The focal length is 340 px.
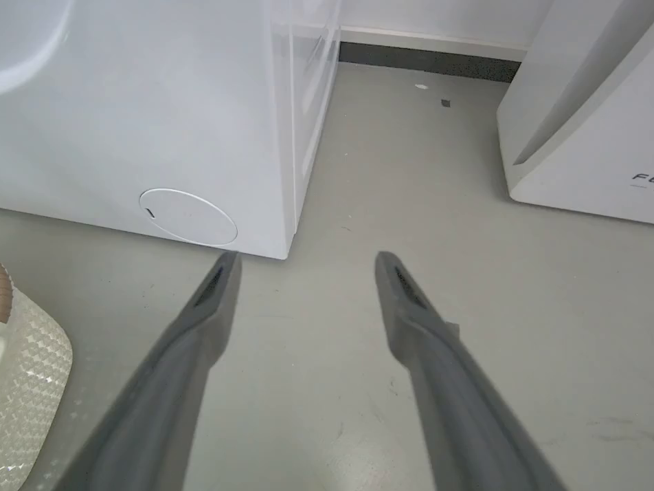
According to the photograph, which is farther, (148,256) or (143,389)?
(148,256)

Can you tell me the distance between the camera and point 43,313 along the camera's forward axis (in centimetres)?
31.8

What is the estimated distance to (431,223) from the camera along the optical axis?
51.6cm

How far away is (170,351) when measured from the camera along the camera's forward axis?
72 mm

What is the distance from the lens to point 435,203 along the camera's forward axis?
537 mm

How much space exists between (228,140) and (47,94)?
0.503 ft

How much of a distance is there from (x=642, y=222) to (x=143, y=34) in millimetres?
697

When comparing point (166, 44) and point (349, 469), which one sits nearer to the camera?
point (166, 44)

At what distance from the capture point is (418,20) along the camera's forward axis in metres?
0.65

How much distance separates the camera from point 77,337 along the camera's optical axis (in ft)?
1.27

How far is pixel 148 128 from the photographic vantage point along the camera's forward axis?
10.67 inches

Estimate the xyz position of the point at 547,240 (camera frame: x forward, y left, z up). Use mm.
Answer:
(510, -321, 8)

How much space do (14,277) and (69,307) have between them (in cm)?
10.8

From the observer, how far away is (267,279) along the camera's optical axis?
17.56 inches

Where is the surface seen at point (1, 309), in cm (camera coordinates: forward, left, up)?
(24.7, 26.3, -5.2)

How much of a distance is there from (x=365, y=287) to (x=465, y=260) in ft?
0.49

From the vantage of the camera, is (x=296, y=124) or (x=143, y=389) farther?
(x=296, y=124)
